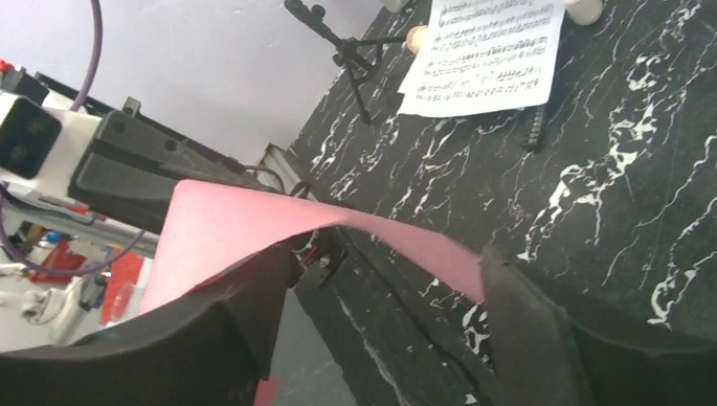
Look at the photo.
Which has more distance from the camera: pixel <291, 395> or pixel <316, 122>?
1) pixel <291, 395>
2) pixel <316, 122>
2)

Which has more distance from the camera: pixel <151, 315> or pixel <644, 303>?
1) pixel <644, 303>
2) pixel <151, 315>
1)

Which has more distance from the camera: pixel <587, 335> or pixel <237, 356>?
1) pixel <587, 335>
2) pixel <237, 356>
2)

